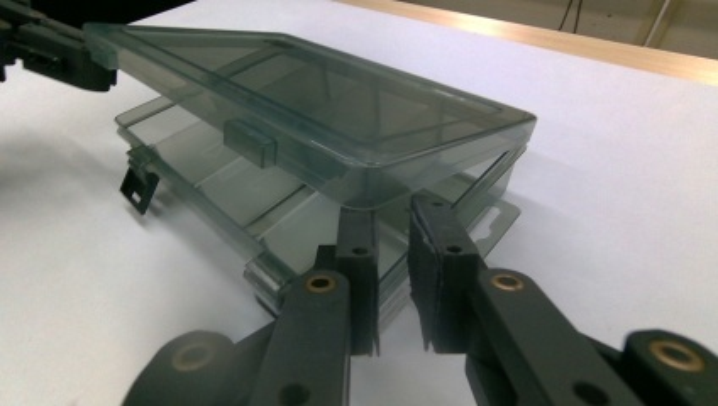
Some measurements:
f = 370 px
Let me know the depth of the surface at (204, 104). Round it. Seen from the camera, the surface at (204, 104) lies at a depth of 15 cm.
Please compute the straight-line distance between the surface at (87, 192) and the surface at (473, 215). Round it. The straight-line distance between the surface at (87, 192) and the surface at (473, 215) is 24 cm.
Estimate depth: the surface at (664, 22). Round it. The depth of the surface at (664, 22) is 112 cm.
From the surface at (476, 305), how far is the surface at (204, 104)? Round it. Measured in 3D, the distance from the surface at (476, 305) to the surface at (204, 104) is 13 cm.
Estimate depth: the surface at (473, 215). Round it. Judging by eye, the surface at (473, 215) is 15 cm from the camera.
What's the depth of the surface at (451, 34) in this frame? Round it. The surface at (451, 34) lies at roughly 37 cm from the camera.
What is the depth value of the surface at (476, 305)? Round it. The depth of the surface at (476, 305) is 7 cm.
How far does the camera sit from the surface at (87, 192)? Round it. Relative to the camera, the surface at (87, 192) sits at a depth of 23 cm.
